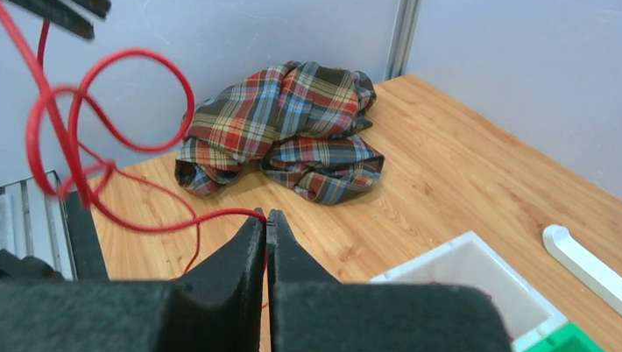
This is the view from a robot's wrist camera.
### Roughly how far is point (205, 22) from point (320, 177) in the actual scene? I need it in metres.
0.305 metres or so.

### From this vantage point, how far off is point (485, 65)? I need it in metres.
It's 0.710 metres away.

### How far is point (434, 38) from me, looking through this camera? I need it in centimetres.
78.0 centimetres from the camera.

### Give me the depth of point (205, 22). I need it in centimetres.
I'd estimate 58.0 centimetres.

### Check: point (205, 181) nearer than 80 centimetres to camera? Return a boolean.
true

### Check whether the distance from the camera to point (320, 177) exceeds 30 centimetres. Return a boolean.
true

